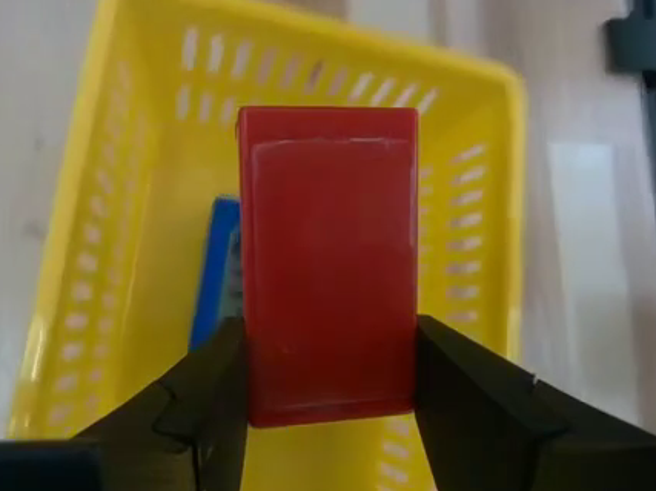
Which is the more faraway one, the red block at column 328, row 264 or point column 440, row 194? point column 440, row 194
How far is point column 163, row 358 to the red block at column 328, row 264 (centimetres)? 8.7
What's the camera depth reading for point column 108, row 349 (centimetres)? 13.9
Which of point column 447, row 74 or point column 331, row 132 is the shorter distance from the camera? point column 331, row 132
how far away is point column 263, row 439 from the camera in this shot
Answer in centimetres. 16.0
